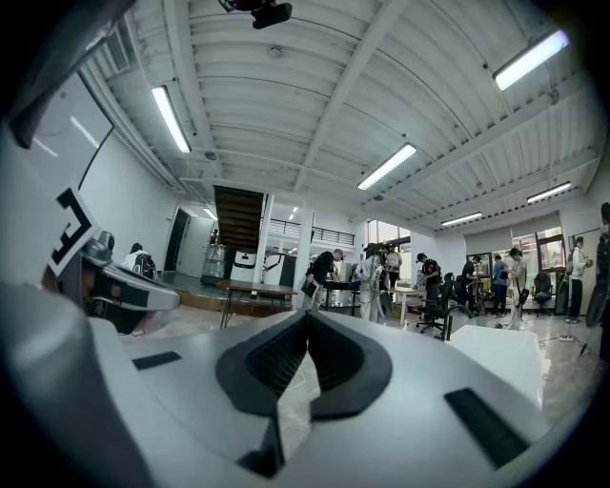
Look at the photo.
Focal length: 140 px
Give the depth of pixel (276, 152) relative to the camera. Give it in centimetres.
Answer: The camera sees pixel (276, 152) at a depth of 229.0 cm.
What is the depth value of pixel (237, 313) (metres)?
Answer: Pixel (237, 313) is at a depth of 2.511 m.
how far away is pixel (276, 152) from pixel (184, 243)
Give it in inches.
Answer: From pixel (184, 243) to pixel (276, 152) it is 167.1 in.
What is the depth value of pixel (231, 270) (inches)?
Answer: Pixel (231, 270) appears at a camera distance of 143.0 in.
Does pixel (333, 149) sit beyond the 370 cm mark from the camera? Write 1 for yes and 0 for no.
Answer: 0
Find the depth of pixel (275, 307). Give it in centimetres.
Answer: From where the picture was taken, pixel (275, 307) is about 278.5 cm away.
